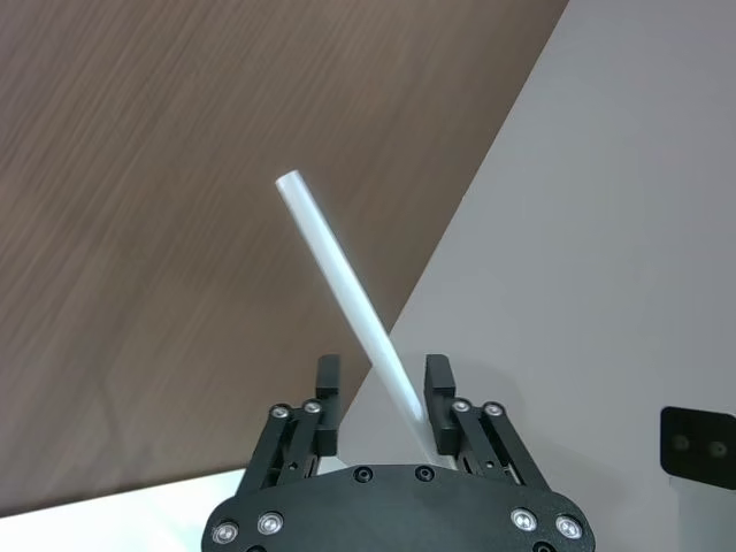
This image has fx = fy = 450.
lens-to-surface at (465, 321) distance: 25 inches
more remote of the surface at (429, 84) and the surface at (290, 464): The surface at (429, 84)
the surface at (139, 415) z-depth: 15 inches
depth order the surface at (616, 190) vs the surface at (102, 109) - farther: The surface at (616, 190)
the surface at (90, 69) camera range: 9 inches
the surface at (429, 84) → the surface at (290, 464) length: 18 inches
